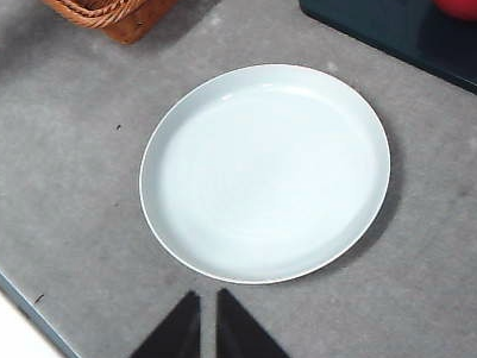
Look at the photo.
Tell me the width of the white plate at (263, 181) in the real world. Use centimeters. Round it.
Roughly 18 centimeters.
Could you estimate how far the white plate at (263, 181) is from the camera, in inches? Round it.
Roughly 16 inches.
